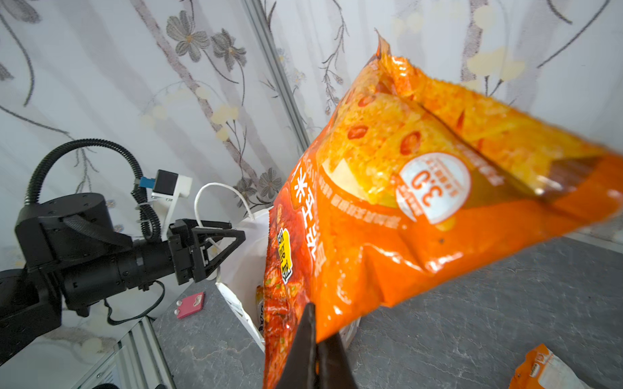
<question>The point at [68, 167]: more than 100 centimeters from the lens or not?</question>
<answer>no</answer>
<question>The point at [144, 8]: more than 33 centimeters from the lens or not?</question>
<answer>yes</answer>
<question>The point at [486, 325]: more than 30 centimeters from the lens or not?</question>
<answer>yes</answer>
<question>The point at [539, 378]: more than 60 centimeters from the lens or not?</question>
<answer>no</answer>
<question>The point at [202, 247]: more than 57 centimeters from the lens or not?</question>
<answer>no</answer>
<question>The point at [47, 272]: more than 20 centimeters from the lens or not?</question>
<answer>yes</answer>
